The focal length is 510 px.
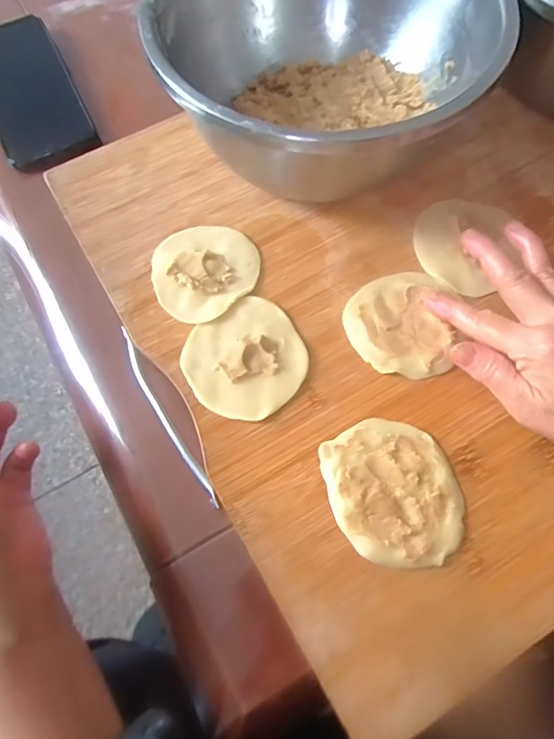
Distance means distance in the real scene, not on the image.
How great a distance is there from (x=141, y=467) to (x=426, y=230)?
0.262 m

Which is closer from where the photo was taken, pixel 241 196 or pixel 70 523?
pixel 241 196

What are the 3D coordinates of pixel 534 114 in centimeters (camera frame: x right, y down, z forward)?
(21.0, -20.8, 41.5)

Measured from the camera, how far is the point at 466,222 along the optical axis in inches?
14.43

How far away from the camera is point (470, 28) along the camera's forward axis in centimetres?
36.0

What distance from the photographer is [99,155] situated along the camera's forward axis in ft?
1.326

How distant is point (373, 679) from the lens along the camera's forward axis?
0.271m

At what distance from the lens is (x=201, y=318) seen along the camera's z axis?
0.347 meters

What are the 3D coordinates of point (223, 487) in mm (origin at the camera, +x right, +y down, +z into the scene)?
(-32, 71, 306)

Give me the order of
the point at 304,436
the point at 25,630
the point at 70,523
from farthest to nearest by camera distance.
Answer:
the point at 70,523 → the point at 304,436 → the point at 25,630

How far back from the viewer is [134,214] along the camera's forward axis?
1.261ft

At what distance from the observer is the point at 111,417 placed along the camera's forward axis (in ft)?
1.187

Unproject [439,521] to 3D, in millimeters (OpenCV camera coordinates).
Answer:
(94, 88, 295)

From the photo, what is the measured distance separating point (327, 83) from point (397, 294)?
199 millimetres

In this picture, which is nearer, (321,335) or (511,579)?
(511,579)

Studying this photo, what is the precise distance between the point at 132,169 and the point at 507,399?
321 millimetres

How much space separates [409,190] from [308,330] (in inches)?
5.49

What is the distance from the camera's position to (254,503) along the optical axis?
0.996ft

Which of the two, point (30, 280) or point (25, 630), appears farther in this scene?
point (30, 280)

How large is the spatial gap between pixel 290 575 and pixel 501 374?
173 millimetres

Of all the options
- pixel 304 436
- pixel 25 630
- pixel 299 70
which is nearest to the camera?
pixel 25 630

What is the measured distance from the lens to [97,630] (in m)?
0.688

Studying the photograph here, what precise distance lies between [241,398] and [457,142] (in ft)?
0.888
